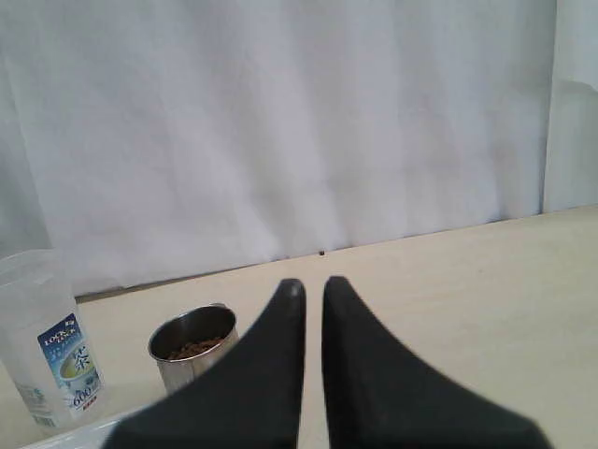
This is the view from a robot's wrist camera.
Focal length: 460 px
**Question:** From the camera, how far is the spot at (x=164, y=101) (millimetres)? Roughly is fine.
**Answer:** about 632 millimeters

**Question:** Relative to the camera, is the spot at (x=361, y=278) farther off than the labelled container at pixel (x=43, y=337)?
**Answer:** yes

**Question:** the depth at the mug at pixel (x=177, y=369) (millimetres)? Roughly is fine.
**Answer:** about 399 millimeters

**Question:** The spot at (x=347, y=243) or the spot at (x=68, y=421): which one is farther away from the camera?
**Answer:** the spot at (x=347, y=243)

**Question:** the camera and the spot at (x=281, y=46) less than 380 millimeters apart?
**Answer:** no

